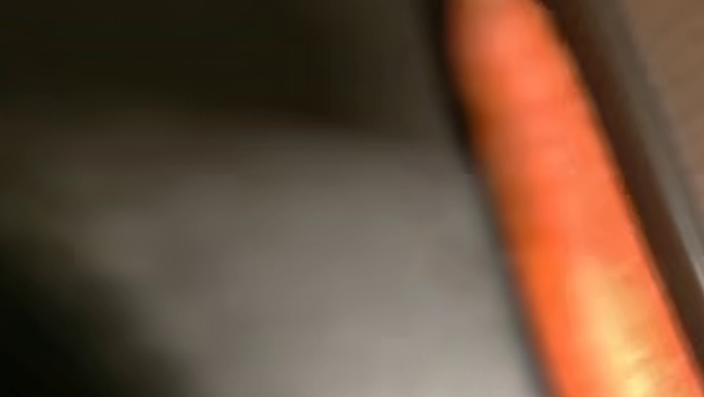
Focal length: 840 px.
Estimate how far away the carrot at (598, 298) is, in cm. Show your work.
Real span ~ 2.5 cm
Opposite edges: (531, 327), (657, 275)
Span in pixels = sqrt((657 - 531)**2 + (327 - 275)**2) = 136 px
Depth = focal length * real span / span in pixels = 840 * 2.5 / 136 = 15.4 cm
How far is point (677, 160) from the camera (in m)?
0.164
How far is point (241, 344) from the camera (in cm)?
16.2
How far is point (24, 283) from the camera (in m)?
0.153
